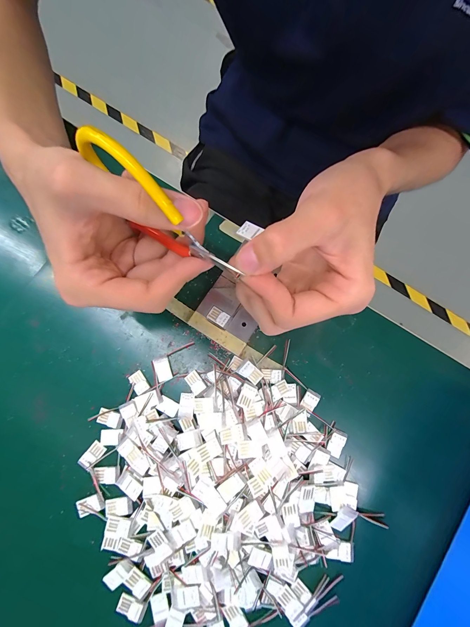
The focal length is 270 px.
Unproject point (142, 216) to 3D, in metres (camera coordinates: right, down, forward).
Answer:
(-0.046, -0.048, 0.134)

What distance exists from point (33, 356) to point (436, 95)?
42.1 centimetres

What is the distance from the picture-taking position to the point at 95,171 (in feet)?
0.420

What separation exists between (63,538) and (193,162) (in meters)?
0.499

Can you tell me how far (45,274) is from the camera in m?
0.238

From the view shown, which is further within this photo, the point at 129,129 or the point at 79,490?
the point at 129,129

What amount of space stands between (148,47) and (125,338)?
151.7cm

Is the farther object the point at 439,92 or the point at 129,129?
the point at 129,129

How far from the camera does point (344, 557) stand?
198 mm

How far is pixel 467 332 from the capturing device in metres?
1.009

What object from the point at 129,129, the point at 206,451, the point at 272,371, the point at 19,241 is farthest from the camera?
the point at 129,129

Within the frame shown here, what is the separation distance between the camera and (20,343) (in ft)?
0.737

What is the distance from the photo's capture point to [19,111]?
184mm

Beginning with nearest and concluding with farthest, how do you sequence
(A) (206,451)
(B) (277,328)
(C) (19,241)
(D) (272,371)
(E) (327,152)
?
(B) (277,328) → (A) (206,451) → (D) (272,371) → (C) (19,241) → (E) (327,152)

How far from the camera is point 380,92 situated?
26.5 centimetres

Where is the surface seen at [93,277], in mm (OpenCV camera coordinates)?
(-78, -20, 150)

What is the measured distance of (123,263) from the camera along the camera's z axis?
18.0 centimetres

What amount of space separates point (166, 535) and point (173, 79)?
1716 mm

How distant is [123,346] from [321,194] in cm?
18.6

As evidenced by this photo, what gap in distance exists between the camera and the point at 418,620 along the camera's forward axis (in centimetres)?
18.5

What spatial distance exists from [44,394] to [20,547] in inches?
4.34

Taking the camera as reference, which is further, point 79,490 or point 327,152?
point 327,152

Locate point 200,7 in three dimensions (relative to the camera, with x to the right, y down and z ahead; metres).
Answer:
(-0.156, -1.393, 1.235)
